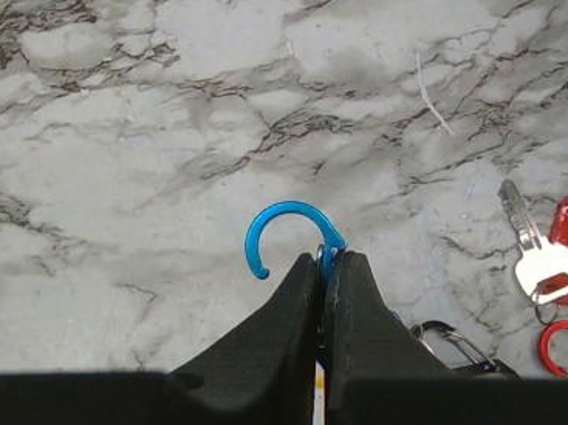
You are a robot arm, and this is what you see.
the spot at (42, 221) distance from lens: 0.258m.
the spot at (201, 244)–the spot at (282, 175) distance: 0.043m.
direct distance the spot at (45, 263)–the spot at (84, 65): 0.086m.
